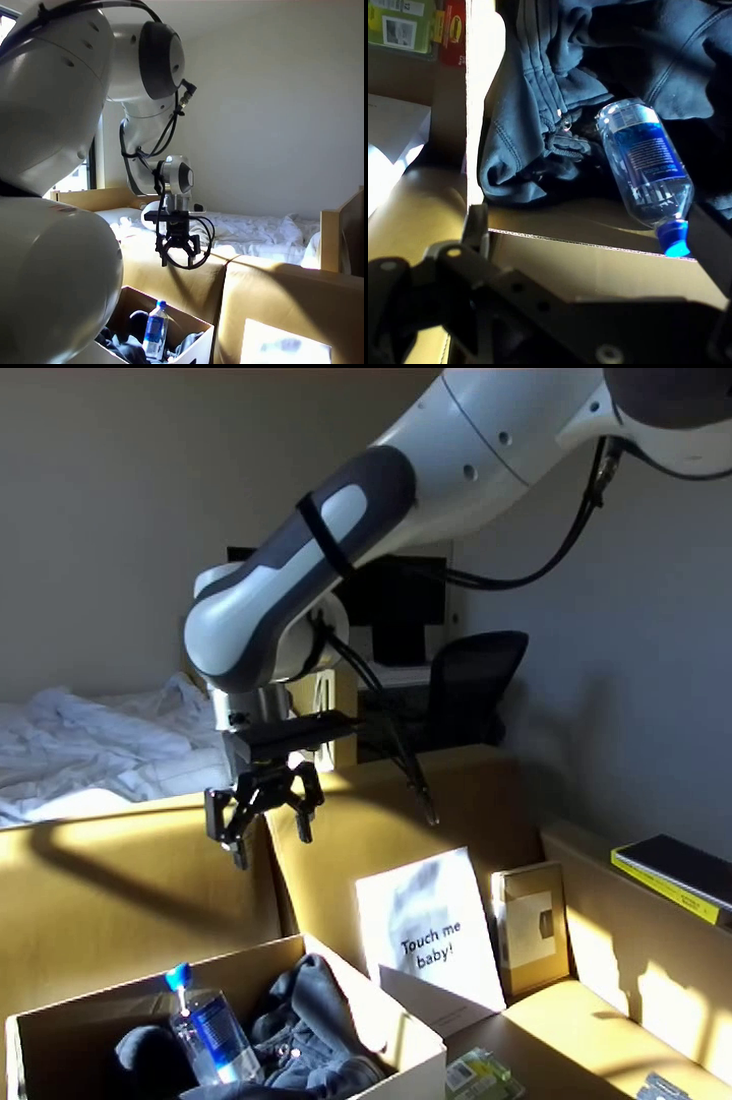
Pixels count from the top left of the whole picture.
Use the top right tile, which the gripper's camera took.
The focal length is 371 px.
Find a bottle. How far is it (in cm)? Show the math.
Pixel: (645, 156)
Edges: (621, 100), (683, 256)
Size in pixels = √((683 - 621)² + (256 - 100)²) = 168 px
Actual size ≈ 18.2 cm
Depth = focal length × actual size / size in pixels = 371 × 18.2 / 168 = 40.2 cm
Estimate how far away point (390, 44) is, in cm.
52.6
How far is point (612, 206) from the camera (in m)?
0.448
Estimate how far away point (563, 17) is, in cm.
36.9
